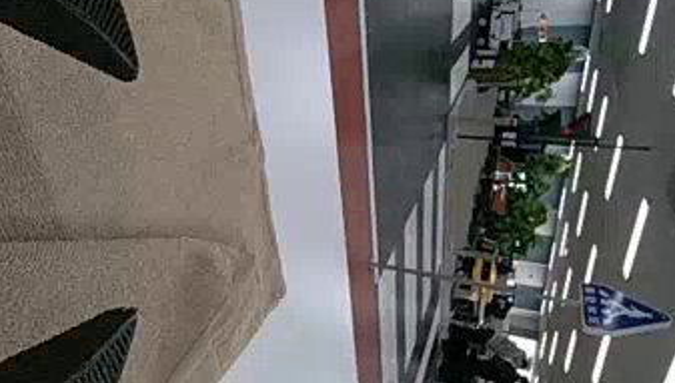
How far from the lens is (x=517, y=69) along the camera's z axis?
828.4cm

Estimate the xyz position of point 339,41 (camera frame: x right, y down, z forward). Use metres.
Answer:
(0.009, -0.917, 2.652)

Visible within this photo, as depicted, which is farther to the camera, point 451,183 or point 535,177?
point 535,177

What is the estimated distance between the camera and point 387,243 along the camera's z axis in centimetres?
414.6

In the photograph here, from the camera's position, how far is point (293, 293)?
52.3 cm

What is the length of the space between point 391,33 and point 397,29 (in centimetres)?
17.6

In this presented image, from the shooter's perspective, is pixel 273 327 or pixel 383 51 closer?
pixel 273 327

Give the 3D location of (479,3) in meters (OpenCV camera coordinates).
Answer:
(2.692, -3.584, 8.385)

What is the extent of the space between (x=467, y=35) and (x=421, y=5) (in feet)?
10.684

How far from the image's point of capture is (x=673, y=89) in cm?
537.5

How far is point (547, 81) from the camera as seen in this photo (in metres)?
8.385

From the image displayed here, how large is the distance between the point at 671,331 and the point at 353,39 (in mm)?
4581

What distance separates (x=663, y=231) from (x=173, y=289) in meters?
6.280

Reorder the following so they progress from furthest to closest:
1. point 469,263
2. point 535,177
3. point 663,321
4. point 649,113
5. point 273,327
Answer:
1. point 535,177
2. point 469,263
3. point 649,113
4. point 663,321
5. point 273,327

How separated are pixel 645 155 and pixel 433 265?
131.32 inches

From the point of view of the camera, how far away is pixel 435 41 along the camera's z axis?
5183 millimetres

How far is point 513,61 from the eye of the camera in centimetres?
859.8

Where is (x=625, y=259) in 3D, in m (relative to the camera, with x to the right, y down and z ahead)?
(4.195, 0.996, 6.522)

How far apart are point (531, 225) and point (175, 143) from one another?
11.290 meters

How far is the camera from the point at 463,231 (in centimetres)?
942.7

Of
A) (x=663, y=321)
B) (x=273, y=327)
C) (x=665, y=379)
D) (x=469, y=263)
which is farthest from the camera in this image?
(x=469, y=263)

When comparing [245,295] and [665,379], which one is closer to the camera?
[245,295]

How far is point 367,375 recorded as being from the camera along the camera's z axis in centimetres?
406.5
